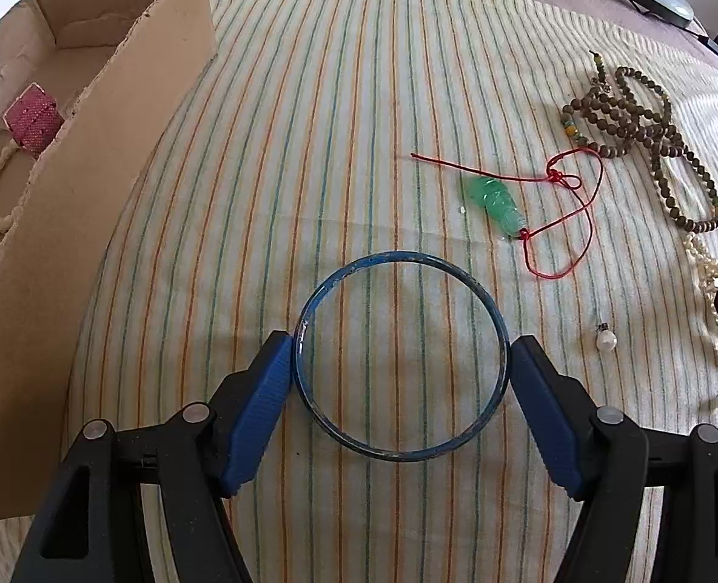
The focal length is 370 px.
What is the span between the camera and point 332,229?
0.457 ft

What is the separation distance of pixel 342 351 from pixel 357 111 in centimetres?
10.8

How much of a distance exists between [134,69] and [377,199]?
0.112m

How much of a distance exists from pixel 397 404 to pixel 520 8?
0.285 metres

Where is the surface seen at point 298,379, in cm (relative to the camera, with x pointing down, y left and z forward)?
(2.9, 2.0, 11.9)

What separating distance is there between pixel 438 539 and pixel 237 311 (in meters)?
0.107

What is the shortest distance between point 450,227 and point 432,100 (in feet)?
0.235

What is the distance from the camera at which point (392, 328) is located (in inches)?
5.09

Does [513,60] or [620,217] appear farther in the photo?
[513,60]

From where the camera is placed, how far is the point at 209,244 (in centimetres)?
13.6

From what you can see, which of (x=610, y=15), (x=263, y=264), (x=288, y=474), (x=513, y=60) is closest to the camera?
(x=288, y=474)

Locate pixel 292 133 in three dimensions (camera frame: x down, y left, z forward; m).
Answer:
(-0.069, 0.031, 0.153)

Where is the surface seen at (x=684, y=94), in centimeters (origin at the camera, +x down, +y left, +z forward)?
(-15.6, -26.9, 18.8)

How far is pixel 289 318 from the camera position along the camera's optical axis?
0.424 ft

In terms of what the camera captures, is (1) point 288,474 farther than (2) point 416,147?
No

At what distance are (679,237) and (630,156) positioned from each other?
0.056m

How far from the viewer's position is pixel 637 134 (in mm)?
151

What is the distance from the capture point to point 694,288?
0.453ft

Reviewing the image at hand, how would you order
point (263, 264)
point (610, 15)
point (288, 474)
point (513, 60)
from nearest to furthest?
point (288, 474) < point (263, 264) < point (513, 60) < point (610, 15)

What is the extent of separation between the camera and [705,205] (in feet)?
0.508

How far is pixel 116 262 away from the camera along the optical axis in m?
0.132

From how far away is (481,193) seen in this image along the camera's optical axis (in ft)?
0.483

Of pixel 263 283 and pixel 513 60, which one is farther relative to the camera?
pixel 513 60
